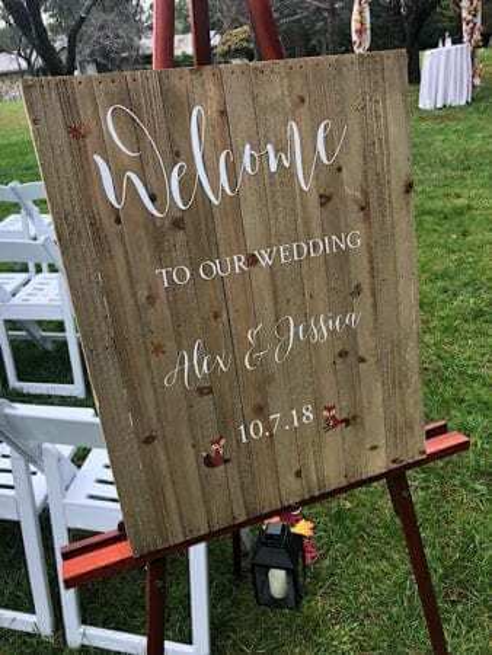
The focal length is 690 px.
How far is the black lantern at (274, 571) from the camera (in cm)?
198.1
